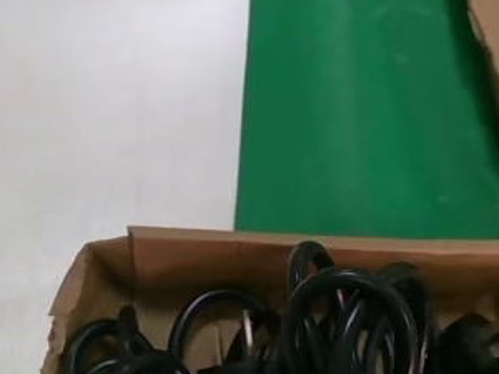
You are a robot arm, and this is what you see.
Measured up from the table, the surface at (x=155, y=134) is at 0.0 cm.
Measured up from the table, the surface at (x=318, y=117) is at 2.2 cm.
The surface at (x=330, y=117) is 2.4 cm above the table.
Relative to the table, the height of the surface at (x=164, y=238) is 6.3 cm.
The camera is 30.2 cm above the table.
